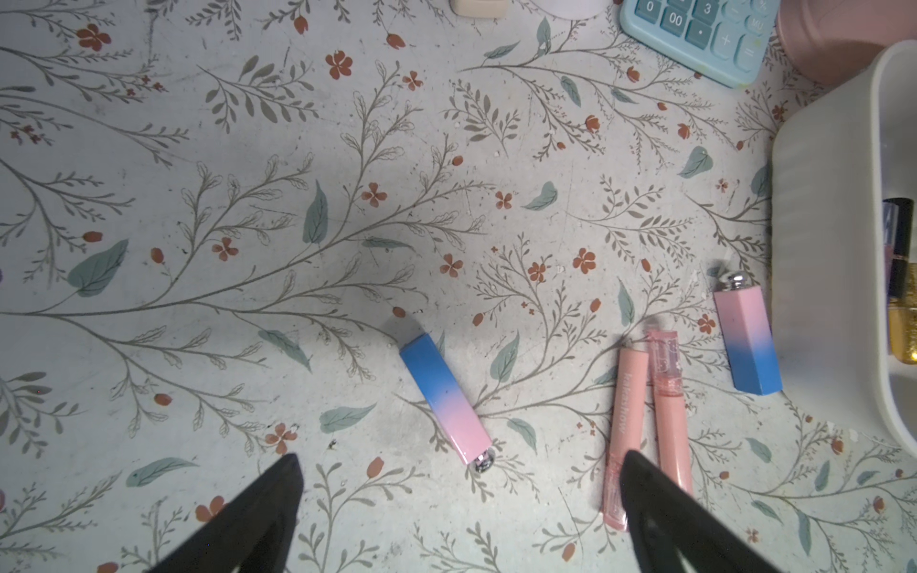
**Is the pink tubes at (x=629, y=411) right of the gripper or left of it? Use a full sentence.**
To bring the tool in line with the pink tubes, nudge it right.

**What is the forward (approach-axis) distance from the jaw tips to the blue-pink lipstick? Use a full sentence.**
Projected onto the approach axis, the distance from the fingertips to the blue-pink lipstick comes to 67 mm.

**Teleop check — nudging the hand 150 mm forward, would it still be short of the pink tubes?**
No.

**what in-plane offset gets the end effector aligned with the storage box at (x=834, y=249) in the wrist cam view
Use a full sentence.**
Pointing the fingers straight at the storage box calls for a shift of 236 mm right and 17 mm up.

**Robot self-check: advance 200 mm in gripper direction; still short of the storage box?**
No.

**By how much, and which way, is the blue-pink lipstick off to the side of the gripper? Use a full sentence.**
I need to move sideways to line up with the blue-pink lipstick, and the move is 7 mm left.

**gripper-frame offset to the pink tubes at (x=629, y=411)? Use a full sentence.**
The gripper should go 107 mm right, 68 mm down and 84 mm forward.

